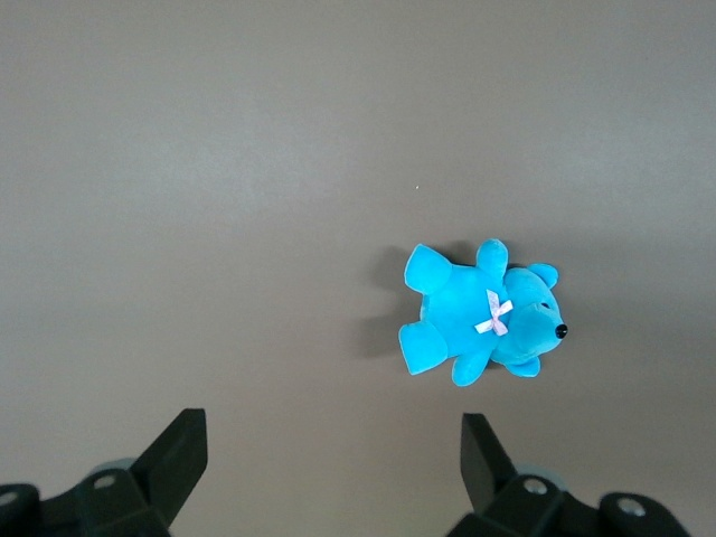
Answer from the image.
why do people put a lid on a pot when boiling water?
it keeps the heat in so the water boils faster.

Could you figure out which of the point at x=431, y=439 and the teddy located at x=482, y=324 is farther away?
point at x=431, y=439

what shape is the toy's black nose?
small and round

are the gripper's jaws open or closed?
open

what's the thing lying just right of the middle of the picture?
it's a bright blue teddy bear with a little bow.

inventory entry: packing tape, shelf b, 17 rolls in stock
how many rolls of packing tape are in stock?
17 rolls

